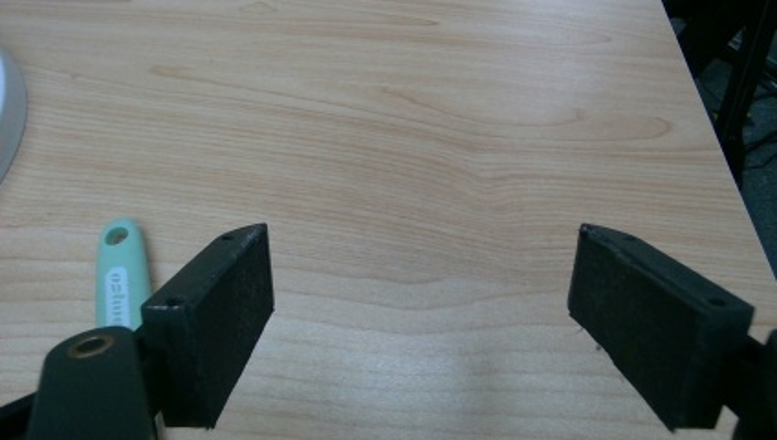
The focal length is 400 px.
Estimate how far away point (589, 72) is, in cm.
21.1
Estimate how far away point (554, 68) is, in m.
0.210
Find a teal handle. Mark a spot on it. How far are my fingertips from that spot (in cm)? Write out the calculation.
Where the fingertips would meet: at (419, 242), depth ≈ 11.2 cm
Teal handle: at (121, 275), depth ≈ 13.7 cm
Ahead = object depth − fingertip depth = 13.7 − 11.2 = 2.5 cm
Right of the fingertips ≈ -10.1 cm
Down from the fingertips ≈ 1.3 cm
Total distance = √(ahead² + right² + down²) = √(2.5² + (-10.1)² + 1.3²) = 10.5 cm
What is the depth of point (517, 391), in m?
0.131
